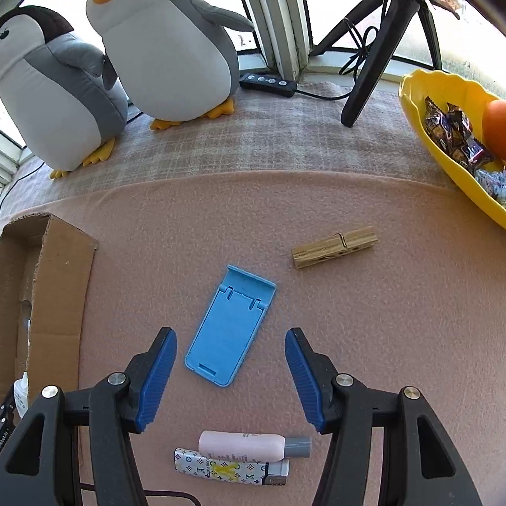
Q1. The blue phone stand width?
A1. 3.7 centimeters

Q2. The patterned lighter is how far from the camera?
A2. 12.1 centimeters

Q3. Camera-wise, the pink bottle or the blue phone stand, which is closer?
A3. The pink bottle

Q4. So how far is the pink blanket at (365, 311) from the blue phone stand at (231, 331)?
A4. 9.0 centimeters

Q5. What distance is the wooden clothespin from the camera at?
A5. 14.2 centimeters

